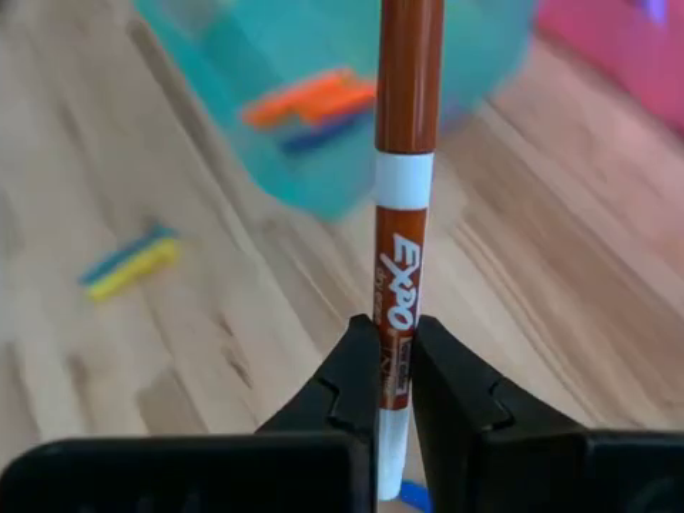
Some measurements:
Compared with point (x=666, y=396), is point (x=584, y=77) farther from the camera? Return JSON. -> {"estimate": true}
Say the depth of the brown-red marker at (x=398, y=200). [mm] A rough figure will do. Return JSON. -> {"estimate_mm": 82}
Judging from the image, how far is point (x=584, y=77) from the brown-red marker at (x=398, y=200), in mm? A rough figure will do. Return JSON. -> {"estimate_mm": 242}
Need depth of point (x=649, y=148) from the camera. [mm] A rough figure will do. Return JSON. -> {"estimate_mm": 239}
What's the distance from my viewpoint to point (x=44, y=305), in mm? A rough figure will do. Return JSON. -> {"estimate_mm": 384}
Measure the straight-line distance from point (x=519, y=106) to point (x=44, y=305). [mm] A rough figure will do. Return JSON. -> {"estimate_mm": 391}
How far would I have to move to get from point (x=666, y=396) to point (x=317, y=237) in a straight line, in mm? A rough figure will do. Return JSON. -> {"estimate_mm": 207}
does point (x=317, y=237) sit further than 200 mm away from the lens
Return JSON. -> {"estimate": true}
